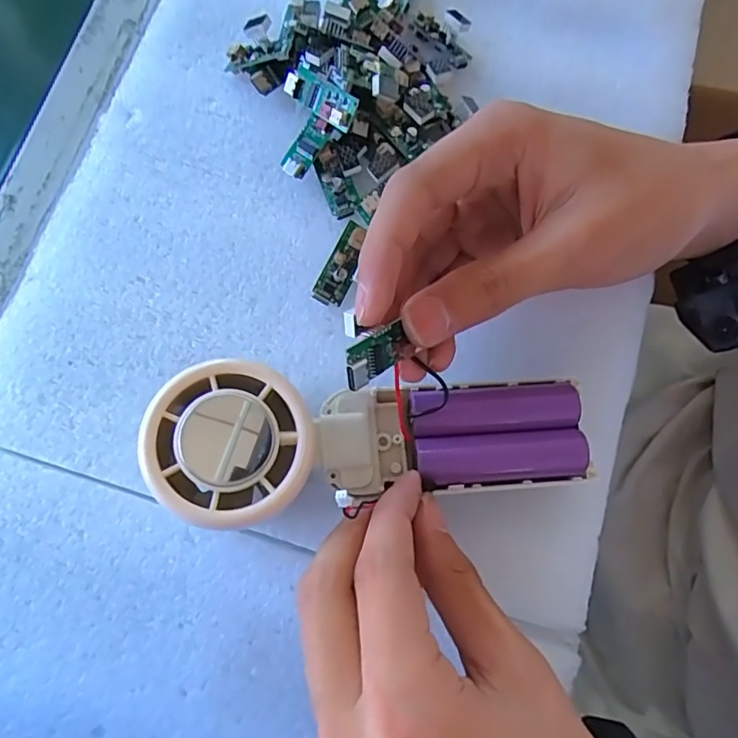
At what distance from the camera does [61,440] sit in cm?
23.1

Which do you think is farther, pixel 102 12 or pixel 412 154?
pixel 102 12

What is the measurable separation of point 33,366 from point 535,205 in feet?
0.713

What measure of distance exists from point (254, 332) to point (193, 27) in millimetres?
176

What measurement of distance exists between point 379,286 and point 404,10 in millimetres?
198

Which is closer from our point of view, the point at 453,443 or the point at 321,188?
the point at 453,443

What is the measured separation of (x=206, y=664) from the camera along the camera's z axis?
211 mm

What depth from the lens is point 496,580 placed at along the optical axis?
0.705 feet

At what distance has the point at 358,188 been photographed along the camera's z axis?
25.2cm

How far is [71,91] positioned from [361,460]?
278 mm

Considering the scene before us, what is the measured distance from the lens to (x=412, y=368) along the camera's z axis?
7.58 inches

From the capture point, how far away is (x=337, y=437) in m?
0.203

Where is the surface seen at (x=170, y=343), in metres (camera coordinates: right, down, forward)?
(-0.088, -0.011, 0.243)

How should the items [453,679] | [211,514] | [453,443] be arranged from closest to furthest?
[453,679] → [211,514] → [453,443]

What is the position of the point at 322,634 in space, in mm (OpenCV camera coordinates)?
(-13, 75, 154)

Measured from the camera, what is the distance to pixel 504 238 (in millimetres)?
216

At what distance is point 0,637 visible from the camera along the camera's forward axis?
0.705 ft

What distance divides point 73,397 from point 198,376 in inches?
3.55

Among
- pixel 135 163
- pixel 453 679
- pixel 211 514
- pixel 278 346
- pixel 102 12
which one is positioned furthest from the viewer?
pixel 102 12

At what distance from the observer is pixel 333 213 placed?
25.1 centimetres

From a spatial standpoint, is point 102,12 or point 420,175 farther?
point 102,12

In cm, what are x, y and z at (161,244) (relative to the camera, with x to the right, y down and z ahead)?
(-9.6, -5.8, 25.4)

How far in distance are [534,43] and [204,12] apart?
17.5cm
